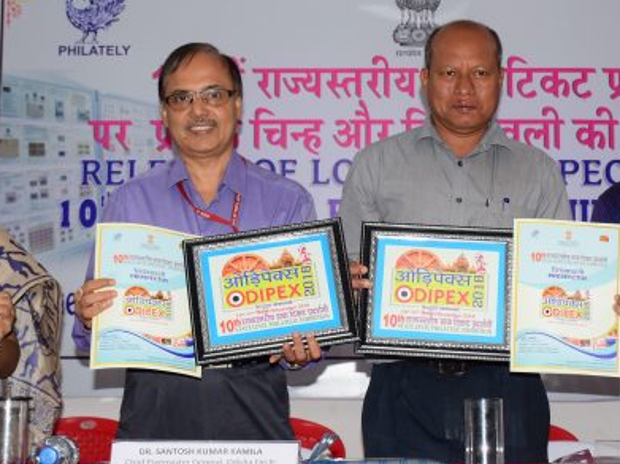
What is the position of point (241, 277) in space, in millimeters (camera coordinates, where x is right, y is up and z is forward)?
(-188, -127, 2893)

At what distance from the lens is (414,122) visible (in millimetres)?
5488

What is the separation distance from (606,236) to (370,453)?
110 centimetres

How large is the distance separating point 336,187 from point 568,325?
2.76 m

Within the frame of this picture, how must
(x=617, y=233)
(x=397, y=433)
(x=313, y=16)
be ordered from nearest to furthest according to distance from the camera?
(x=617, y=233), (x=397, y=433), (x=313, y=16)

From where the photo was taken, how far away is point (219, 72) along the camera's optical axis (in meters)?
3.40

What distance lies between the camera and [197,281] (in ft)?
9.51

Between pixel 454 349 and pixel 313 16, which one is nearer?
pixel 454 349

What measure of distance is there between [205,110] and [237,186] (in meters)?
0.27

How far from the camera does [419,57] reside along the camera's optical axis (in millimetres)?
5461

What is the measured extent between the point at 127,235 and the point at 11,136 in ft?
9.04

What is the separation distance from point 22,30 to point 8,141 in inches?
23.6

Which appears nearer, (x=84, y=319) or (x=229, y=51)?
(x=84, y=319)

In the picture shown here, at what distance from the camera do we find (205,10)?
552cm

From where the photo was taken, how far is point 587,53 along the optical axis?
541cm

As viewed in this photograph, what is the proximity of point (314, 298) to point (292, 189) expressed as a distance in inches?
25.9

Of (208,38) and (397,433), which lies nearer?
(397,433)

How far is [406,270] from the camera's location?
2.95 metres

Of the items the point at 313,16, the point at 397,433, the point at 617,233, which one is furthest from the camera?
the point at 313,16

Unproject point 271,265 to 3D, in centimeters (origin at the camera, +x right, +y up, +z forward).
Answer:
(-10, -9, 290)

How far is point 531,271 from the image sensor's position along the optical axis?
2876mm

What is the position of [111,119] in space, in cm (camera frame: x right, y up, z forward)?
(-103, 59, 549)

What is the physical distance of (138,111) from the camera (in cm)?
550
